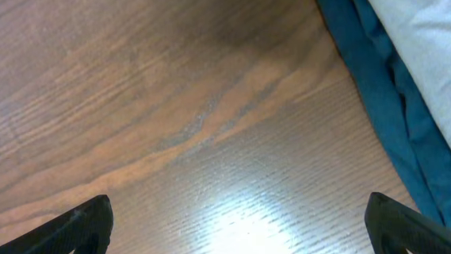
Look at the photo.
For alignment with the navy garment near [409, 134], would you move the gripper left or right?
Answer:
right
how far ahead of the gripper tips is the navy garment near [409, 134] along its axis
Answer:
4.0 in
